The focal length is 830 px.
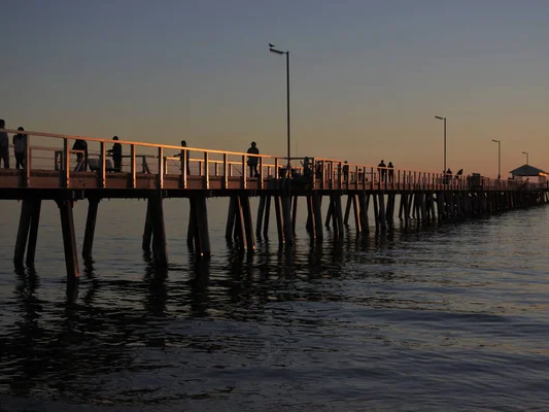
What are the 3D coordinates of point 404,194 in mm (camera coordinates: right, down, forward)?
(9176, -837, 58878)

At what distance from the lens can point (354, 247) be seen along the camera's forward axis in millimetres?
37426

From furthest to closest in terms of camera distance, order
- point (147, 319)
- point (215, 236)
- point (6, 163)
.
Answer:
point (215, 236), point (6, 163), point (147, 319)

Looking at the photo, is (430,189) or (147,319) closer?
(147,319)

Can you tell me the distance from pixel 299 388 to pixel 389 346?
125 inches

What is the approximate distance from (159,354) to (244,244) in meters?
20.5

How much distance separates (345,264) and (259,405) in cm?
1906

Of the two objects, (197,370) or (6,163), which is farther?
(6,163)

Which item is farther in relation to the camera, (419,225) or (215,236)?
(419,225)

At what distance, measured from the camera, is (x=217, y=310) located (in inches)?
713

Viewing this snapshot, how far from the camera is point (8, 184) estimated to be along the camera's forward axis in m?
19.1

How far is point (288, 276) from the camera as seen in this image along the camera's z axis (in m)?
25.2

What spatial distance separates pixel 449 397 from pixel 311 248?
2573 cm

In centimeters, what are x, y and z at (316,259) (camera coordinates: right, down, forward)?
(160, 201, 3156)

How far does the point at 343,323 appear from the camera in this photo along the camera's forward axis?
16.4 m

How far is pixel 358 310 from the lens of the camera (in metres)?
18.2

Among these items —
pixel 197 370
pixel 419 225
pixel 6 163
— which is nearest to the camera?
pixel 197 370

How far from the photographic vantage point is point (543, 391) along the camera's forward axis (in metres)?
11.3

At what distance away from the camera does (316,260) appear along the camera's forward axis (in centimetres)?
3112

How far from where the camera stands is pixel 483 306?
1908cm

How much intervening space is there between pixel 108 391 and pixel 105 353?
2.42 metres

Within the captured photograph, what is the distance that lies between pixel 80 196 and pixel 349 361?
419 inches

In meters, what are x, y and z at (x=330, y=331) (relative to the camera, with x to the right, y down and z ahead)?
(1.04, 2.33, 15.54)
